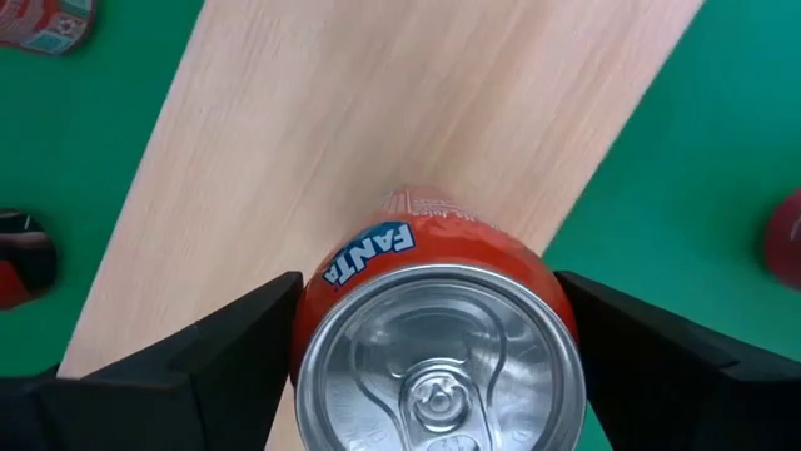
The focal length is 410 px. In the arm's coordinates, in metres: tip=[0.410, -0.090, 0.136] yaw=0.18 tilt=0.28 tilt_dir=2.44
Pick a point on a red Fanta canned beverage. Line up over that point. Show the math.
Red Fanta canned beverage: pixel (437, 357)
Going straight down, the gripper lands at: (436, 294)
Offset right in the image ≈ 0.004 m
Offset up in the image ≈ -0.003 m
Image right, in the arm's axes = (cos(yaw), sin(yaw)) = (cos(0.18), sin(0.18)) = (0.984, 0.179)
Image up, in the arm's axes = (-sin(yaw), cos(yaw)) = (-0.179, 0.984)
Move = offset right · image right + offset up · image up = 0.004 · (0.984, 0.179) + (-0.003) · (-0.179, 0.984) = (0.004, -0.002) m
Target = tip + move = (0.410, -0.090) + (0.004, -0.002) = (0.414, -0.092) m
Distance to move = √(0.004² + (-0.002)²) = 0.004 m
Lined up to begin with (within 0.02 m)? 0.004 < 0.02, so yes
